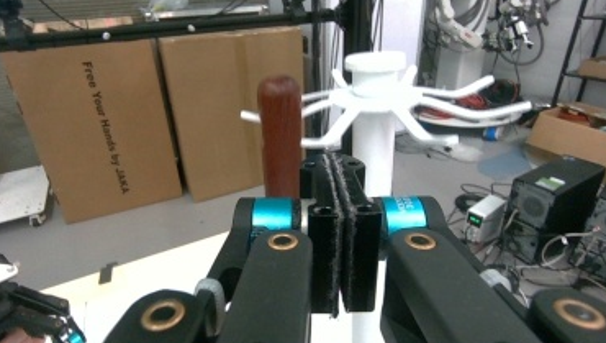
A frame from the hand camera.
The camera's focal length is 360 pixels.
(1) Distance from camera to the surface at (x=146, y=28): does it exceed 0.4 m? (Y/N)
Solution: Y.
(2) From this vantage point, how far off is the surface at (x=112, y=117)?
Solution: 1.74 m.
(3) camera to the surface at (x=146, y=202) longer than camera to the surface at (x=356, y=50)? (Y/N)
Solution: Y.
